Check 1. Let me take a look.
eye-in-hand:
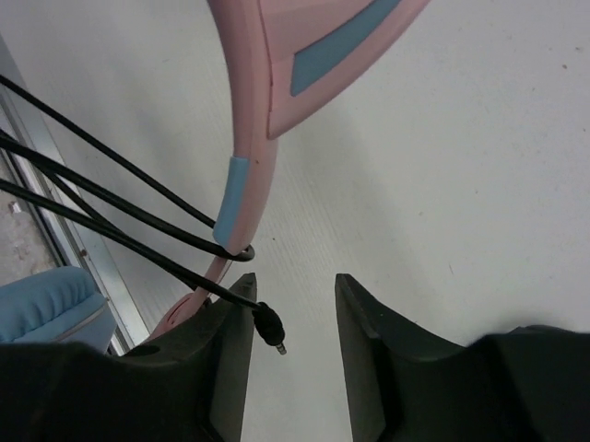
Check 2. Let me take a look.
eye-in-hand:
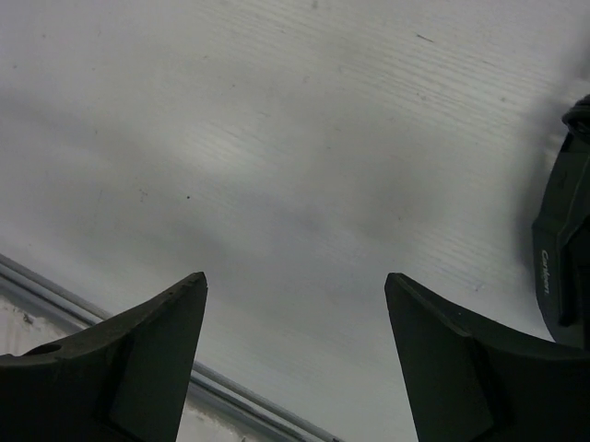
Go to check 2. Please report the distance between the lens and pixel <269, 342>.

0.266 metres

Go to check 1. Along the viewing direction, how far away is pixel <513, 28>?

0.373 metres

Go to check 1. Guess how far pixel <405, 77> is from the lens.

0.350 metres

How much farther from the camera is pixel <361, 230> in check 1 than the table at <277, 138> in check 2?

0.113 metres

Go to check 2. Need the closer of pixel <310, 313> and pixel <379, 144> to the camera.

pixel <379, 144>

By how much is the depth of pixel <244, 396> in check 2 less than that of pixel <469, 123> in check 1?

0.073 metres

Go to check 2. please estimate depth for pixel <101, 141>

0.257 metres

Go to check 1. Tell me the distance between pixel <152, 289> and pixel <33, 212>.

0.112 metres

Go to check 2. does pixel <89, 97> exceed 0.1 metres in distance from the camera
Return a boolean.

true

